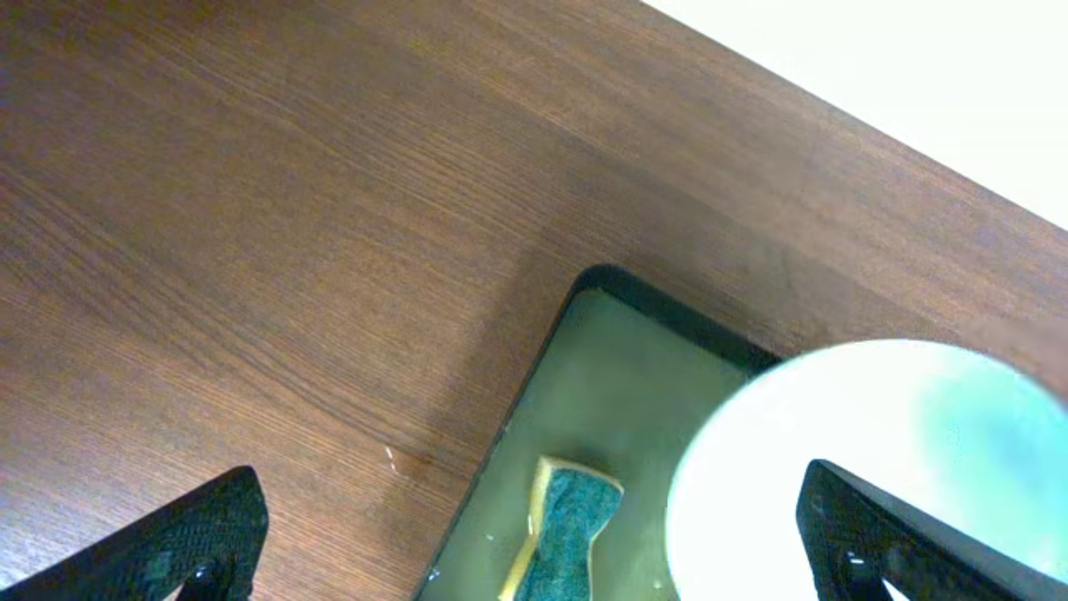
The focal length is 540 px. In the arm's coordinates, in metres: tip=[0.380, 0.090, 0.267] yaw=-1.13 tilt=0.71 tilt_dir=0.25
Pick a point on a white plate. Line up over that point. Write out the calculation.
White plate: at (921, 414)
Spot straight below the gripper: (466, 449)
Offset right in the picture ≈ 0.192 m
Offset up in the picture ≈ 0.019 m
Picture right, in the arm's axes = (cos(yaw), sin(yaw)) = (cos(-1.13), sin(-1.13)) = (0.427, -0.904)
Picture up, in the arm's axes = (-sin(yaw), cos(yaw)) = (0.904, 0.427)
Move = offset right × picture right + offset up × picture up = 0.192 × (0.427, -0.904) + 0.019 × (0.904, 0.427) = (0.099, -0.165) m
Target = tip + move = (0.380, 0.090) + (0.099, -0.165) = (0.479, -0.075) m
Distance to move = √(0.099² + (-0.165)²) = 0.192 m
Lined up already (within 0.02 m)? 0.192 ≥ 0.02, so no
